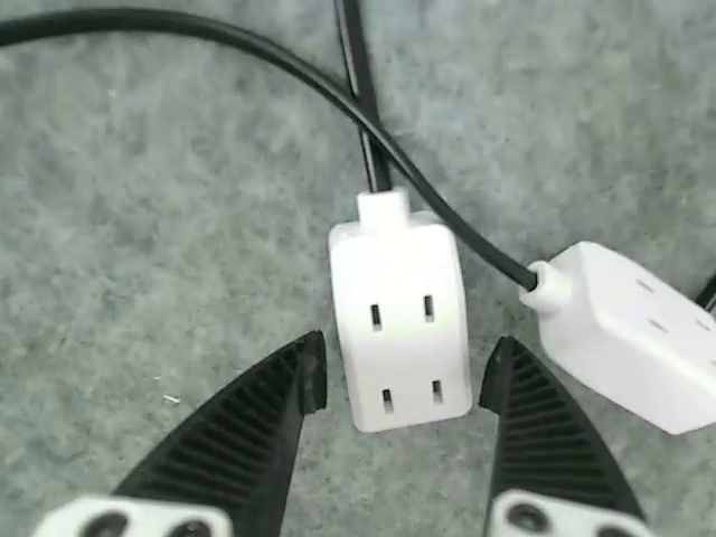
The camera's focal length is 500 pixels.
The white outlet socket near (402, 324) sits 116 millimetres from the camera.
The depth of point (524, 418) is 97 millimetres.
The distance from the camera to point (104, 304) is 127 millimetres.
The camera sees point (426, 351) at a depth of 119 millimetres.
The range from the camera to point (416, 464) is 157 millimetres.
Point (450, 250) is at a depth of 112 millimetres.
